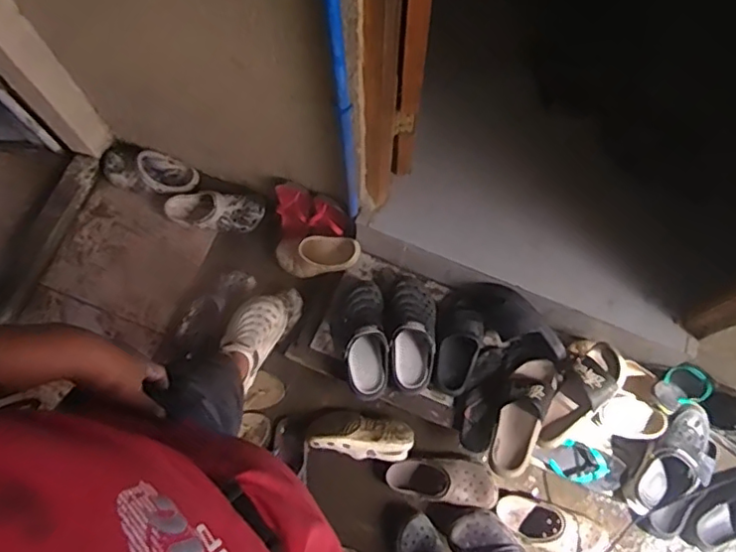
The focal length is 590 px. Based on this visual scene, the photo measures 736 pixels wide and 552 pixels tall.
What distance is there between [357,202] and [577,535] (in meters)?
0.96

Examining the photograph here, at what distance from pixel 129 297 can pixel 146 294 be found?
0.144 ft

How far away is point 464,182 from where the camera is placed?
1.73 metres

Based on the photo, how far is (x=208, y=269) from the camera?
1.67 metres

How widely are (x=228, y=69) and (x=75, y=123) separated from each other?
60.6 centimetres

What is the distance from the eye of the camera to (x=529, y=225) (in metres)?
1.68

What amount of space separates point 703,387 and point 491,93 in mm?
940

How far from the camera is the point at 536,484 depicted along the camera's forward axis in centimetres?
148.2

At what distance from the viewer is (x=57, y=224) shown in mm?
1615

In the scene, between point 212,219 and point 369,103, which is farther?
point 212,219

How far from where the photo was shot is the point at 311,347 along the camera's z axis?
1.54 m

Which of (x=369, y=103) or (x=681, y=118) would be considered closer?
(x=369, y=103)

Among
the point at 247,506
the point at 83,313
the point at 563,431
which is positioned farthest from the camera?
the point at 83,313

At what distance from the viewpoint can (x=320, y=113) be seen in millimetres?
1155

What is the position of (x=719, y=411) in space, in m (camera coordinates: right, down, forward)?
(0.884, 0.341, 1.480)

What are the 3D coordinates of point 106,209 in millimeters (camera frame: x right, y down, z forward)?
(-732, -185, 1676)

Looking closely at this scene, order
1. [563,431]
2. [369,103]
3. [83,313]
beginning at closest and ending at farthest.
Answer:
[369,103] → [563,431] → [83,313]

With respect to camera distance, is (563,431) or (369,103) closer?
(369,103)

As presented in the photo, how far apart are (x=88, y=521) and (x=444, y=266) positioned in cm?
129.4

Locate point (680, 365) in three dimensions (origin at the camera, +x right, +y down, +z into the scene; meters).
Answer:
(0.763, 0.219, 1.436)

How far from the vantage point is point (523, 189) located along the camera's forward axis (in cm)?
168.5

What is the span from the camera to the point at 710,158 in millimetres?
1438

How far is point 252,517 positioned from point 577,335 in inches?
46.67
